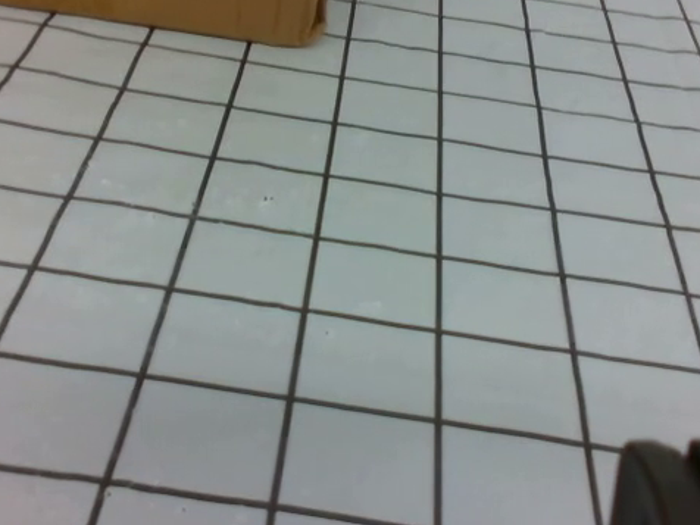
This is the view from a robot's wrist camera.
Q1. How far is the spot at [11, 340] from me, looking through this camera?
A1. 292 millimeters

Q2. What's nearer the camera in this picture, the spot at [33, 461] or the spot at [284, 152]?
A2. The spot at [33, 461]

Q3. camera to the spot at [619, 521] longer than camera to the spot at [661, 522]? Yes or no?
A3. Yes

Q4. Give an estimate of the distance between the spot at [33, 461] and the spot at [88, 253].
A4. 88 millimeters

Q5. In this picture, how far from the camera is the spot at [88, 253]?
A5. 325 millimeters

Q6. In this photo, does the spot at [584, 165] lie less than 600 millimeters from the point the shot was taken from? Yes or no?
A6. Yes

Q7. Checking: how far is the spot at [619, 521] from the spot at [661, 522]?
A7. 21 millimeters

